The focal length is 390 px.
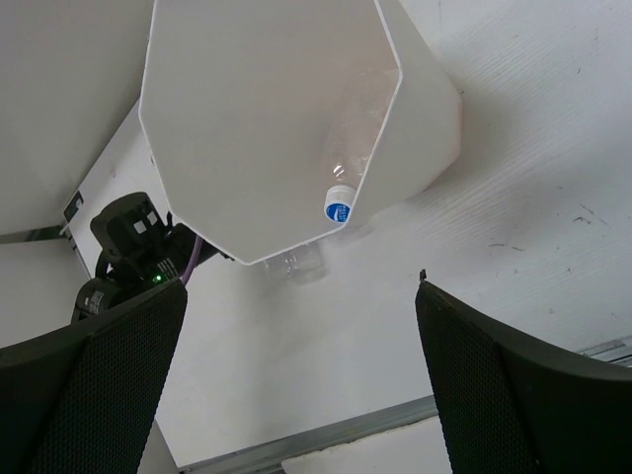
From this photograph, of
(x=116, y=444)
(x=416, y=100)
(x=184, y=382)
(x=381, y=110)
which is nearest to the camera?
(x=116, y=444)

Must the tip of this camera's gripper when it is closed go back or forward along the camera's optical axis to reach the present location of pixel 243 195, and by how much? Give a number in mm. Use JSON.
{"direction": "forward", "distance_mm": 195}

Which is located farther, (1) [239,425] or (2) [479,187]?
(1) [239,425]

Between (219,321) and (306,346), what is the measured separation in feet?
0.653

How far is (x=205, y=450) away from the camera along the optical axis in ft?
2.722

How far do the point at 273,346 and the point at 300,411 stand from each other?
0.393 feet

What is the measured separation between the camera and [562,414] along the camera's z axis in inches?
2.39

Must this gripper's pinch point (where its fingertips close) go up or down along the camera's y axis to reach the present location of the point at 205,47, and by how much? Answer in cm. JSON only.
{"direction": "up", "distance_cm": 17.6}

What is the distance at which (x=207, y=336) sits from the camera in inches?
29.96

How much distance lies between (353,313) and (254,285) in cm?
19.2

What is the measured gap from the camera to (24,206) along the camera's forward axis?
884mm

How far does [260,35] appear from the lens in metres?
0.336

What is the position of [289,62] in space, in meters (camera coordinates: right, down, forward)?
(-0.027, -0.181, 0.387)

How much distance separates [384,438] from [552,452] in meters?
0.569

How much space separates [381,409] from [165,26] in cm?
54.0

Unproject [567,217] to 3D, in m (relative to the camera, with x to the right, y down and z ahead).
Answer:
(0.265, -0.027, 0.405)

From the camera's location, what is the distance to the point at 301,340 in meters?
0.631

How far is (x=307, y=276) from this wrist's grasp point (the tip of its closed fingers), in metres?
0.456

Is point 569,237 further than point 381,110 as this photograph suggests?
No

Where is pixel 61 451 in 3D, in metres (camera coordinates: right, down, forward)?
(-0.052, 0.043, 0.078)

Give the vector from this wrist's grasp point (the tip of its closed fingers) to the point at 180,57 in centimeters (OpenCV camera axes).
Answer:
(-10.3, -16.6, 15.9)

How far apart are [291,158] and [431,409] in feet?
1.255

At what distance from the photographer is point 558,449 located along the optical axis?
0.065 m

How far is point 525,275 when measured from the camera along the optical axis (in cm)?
43.6

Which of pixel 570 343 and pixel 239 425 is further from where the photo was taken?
pixel 239 425

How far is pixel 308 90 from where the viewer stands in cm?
43.5

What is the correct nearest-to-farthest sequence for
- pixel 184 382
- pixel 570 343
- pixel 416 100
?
pixel 416 100
pixel 570 343
pixel 184 382
